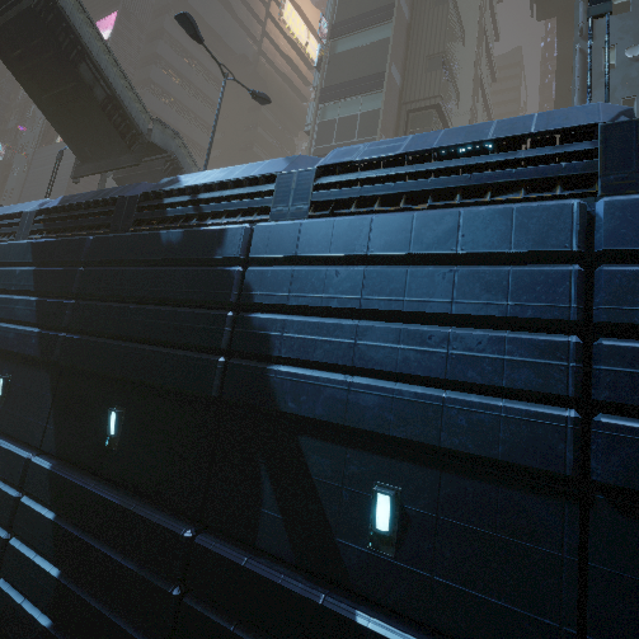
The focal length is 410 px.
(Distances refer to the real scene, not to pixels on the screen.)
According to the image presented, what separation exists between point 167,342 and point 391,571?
20.2ft

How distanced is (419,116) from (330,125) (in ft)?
22.4

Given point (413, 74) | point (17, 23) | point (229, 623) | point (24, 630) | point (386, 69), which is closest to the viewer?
point (229, 623)

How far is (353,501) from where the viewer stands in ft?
21.2

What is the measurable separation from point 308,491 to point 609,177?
6597 mm

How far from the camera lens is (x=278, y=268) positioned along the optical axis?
7.82 m

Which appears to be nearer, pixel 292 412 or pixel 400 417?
pixel 400 417

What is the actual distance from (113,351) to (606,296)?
9.90m

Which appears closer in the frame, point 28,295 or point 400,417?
point 400,417

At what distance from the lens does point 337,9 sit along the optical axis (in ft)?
105

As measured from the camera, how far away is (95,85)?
625 inches

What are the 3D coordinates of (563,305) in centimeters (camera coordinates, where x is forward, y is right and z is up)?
(523, 319, 20)

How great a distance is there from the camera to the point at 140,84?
134 feet

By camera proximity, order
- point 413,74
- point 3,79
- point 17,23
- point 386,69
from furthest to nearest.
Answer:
1. point 3,79
2. point 413,74
3. point 386,69
4. point 17,23

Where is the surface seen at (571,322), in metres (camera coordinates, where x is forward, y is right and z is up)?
(5.18, 3.24, -0.02)

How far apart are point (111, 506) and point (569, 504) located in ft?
27.9

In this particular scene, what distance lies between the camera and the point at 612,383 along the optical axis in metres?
4.84

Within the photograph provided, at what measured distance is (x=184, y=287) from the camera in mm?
9083

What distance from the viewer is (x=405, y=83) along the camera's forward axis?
99.4 feet

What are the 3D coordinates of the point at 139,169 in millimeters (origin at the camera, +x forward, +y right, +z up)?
(20223, -9100, 7625)

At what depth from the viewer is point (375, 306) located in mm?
6613

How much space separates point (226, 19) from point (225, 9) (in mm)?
2528

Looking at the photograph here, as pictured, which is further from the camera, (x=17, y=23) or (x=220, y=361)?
(x=17, y=23)
